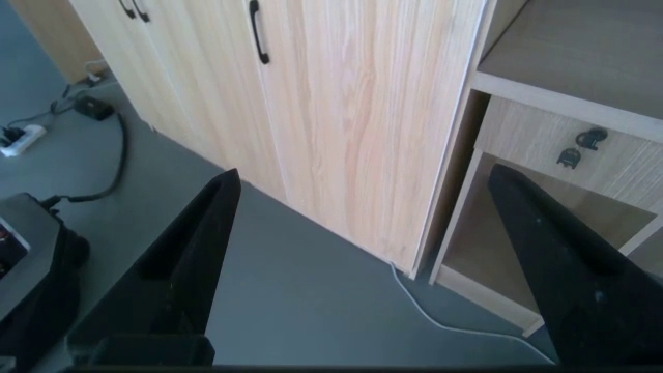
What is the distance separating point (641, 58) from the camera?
47.0 centimetres

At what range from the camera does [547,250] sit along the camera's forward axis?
0.097 m

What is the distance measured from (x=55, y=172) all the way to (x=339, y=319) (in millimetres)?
1255

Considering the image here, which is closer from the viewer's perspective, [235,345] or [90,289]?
[235,345]

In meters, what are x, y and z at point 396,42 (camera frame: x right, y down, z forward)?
(0.091, -0.223, 0.506)

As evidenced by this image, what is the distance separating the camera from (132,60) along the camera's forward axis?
104.8 cm

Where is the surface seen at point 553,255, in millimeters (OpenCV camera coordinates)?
(60, 17, 94)

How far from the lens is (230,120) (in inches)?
36.84

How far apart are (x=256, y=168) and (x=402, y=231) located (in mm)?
487

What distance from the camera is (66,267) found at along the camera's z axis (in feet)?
2.932

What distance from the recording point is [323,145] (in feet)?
2.518

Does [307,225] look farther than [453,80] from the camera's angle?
Yes

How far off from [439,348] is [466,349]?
0.225 ft

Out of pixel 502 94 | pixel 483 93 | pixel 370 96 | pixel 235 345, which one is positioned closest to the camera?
pixel 502 94

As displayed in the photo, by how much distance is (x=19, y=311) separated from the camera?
78.5cm

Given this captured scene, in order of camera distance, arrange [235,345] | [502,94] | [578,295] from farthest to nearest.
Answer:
[235,345] > [502,94] > [578,295]

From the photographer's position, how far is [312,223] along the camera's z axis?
1.112m

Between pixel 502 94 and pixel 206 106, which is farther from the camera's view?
pixel 206 106

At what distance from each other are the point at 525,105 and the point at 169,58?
2.828 ft

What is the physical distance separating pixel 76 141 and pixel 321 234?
1159mm

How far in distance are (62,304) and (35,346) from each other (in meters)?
0.103

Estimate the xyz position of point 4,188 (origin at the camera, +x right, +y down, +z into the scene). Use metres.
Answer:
(-1.269, -0.019, 1.297)

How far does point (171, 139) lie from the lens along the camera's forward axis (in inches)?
53.68
